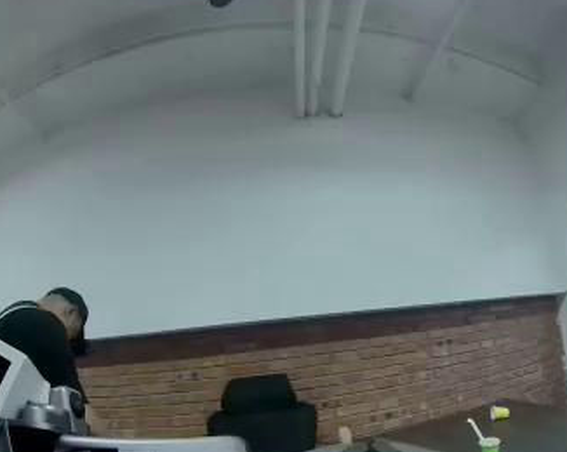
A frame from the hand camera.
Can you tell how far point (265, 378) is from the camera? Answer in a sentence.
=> The distance from the camera to point (265, 378) is 1.130 m.
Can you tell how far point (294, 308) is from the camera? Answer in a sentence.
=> The distance from the camera to point (294, 308) is 1.234 m.
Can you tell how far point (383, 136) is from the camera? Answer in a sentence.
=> The distance from the camera to point (383, 136) is 1.732 m.
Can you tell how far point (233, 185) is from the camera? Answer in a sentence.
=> The distance from the camera to point (233, 185) is 1.590 m.
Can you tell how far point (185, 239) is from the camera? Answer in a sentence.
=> The distance from the camera to point (185, 239) is 1.458 m.
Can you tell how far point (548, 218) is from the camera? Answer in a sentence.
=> The distance from the camera to point (548, 218) is 1.393 m.
